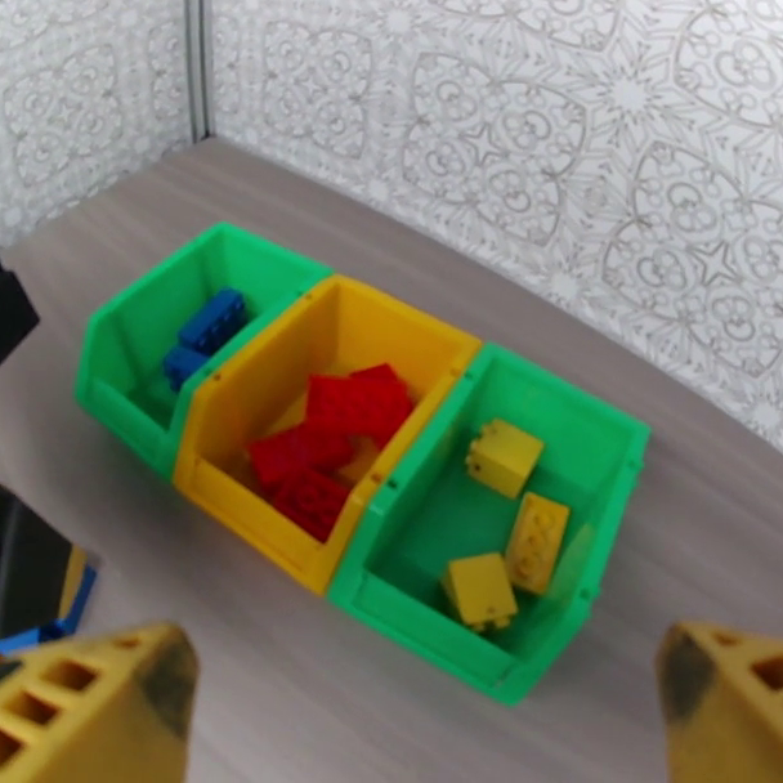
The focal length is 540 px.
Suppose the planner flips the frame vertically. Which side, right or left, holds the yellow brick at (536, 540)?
right

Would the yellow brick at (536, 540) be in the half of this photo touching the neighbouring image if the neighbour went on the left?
no

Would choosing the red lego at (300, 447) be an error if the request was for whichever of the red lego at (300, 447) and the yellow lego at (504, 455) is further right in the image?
yes

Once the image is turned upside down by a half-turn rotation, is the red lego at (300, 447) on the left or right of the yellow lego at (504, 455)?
right

